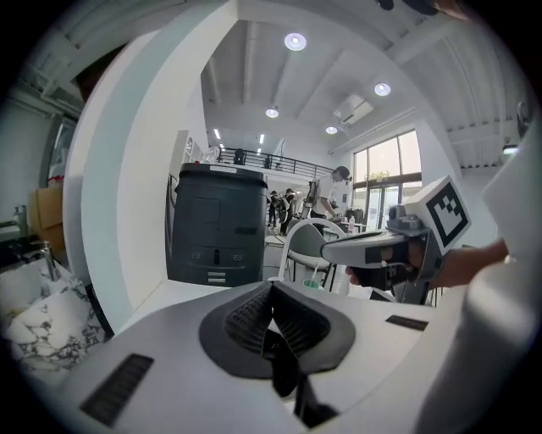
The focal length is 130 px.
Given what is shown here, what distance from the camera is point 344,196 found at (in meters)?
6.048

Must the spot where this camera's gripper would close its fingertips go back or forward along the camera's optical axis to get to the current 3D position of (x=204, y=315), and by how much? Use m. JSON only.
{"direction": "back", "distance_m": 0.055}

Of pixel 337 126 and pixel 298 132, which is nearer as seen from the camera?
pixel 337 126

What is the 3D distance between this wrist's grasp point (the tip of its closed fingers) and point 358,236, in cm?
14.2

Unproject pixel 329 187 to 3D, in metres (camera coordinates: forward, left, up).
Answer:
(1.597, -0.796, 0.410)

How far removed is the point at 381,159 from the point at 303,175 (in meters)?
3.667

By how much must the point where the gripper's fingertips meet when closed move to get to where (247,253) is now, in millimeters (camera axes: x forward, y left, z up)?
(596, 132, -149)

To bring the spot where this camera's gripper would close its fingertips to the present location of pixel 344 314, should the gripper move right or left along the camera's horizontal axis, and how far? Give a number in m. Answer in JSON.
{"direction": "right", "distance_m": 0.033}

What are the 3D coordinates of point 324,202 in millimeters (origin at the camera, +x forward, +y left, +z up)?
(1640, -746, 218)

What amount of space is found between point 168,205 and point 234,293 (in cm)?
107.3

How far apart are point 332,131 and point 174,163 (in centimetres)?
645.7

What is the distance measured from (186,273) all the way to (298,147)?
22.157 feet

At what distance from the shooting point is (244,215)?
681mm

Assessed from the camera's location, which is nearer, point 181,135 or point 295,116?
point 181,135

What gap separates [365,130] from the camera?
12.769 feet

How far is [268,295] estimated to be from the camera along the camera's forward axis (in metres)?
0.094

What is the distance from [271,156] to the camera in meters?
5.996

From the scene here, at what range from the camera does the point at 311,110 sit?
4.334 metres

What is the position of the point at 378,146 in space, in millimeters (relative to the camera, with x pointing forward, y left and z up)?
(4102, -4755, 3139)

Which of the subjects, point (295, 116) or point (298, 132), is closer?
point (295, 116)

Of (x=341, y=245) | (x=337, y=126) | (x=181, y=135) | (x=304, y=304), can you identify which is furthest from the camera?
(x=337, y=126)

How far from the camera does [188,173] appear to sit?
569 millimetres

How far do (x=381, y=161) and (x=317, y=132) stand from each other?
3.379m

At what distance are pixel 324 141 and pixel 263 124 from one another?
3282 millimetres

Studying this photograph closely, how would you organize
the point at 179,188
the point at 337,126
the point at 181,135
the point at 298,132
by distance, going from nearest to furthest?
the point at 179,188, the point at 181,135, the point at 337,126, the point at 298,132

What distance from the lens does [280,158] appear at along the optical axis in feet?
19.774

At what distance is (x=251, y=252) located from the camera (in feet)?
2.340
